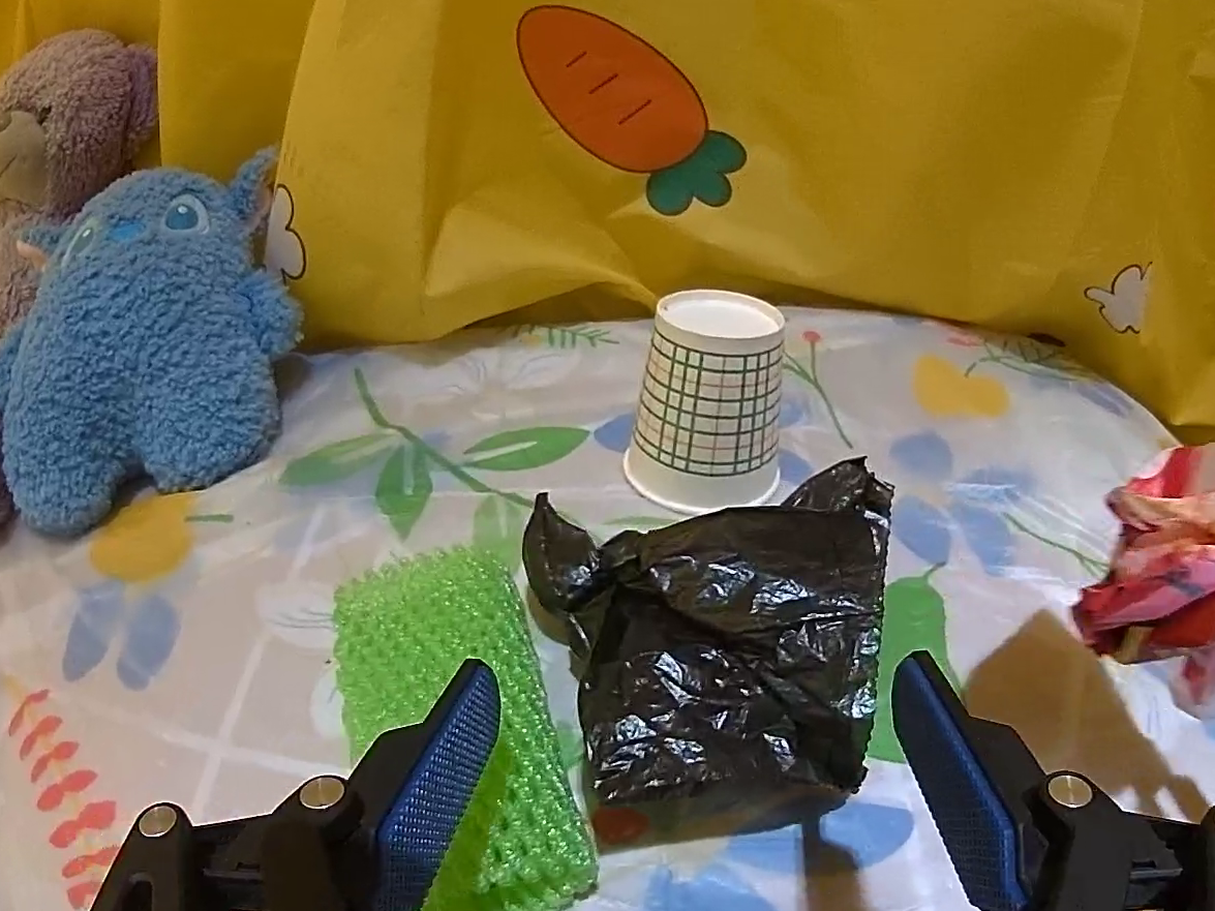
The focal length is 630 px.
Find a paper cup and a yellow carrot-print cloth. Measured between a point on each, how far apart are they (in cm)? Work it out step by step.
Paper cup: pixel (706, 410), depth ~ 24.0 cm
Yellow carrot-print cloth: pixel (833, 46), depth ~ 28.0 cm
Offset in the image plane ~ 23.5 cm
Depth offset = 28.0 - 24.0 = 4.0 cm
Distance = sqrt(offset in the image plane**2 + depth offset**2) = sqrt(23.5**2 + 4.0**2) = 23.8 cm
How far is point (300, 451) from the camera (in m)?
0.258
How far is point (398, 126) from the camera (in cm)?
22.3
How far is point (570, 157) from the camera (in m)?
0.332
